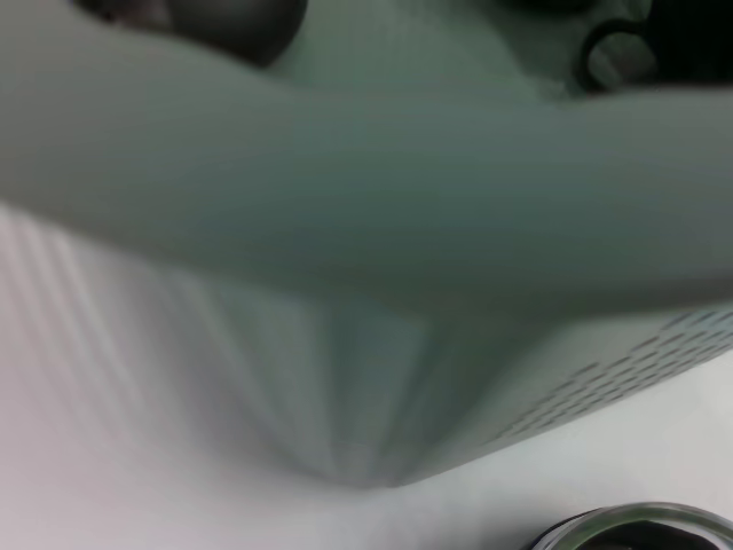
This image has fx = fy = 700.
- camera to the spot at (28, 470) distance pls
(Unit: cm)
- About 20.7 centimeters
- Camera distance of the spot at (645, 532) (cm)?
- About 16.4 centimeters
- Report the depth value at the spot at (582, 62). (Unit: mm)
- About 267 millimeters
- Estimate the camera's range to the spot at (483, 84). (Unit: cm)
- About 26.7 centimeters
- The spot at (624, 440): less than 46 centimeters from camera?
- Yes
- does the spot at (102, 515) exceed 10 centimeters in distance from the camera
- Yes
